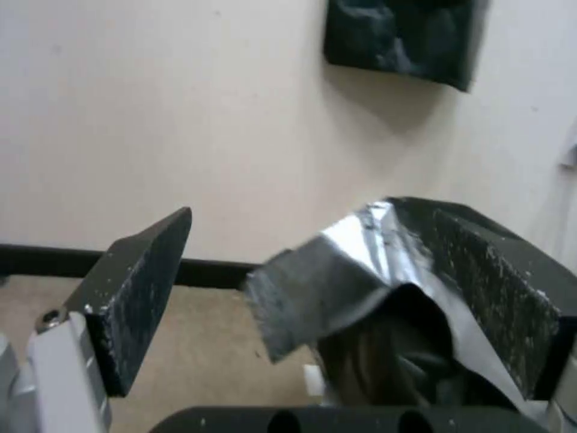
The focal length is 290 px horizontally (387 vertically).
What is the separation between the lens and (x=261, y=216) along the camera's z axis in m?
0.688

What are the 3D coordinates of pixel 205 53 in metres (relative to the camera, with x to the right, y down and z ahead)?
(-0.169, -0.254, 0.598)

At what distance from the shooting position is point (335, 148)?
0.656m

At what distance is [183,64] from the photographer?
1.988 ft

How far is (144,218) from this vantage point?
2.256ft

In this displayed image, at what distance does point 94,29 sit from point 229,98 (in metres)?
0.298

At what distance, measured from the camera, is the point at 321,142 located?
65.2 centimetres

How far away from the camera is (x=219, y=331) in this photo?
586 mm

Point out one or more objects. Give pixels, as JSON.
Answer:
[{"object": "trash bag", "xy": [384, 282]}]

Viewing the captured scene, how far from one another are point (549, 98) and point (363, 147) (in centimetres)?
44.2

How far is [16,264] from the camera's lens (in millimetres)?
632

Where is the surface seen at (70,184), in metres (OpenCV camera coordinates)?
(-0.501, -0.058, 0.670)

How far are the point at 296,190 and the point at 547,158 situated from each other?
610mm

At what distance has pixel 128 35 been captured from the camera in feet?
1.968

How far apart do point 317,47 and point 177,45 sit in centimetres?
28.7
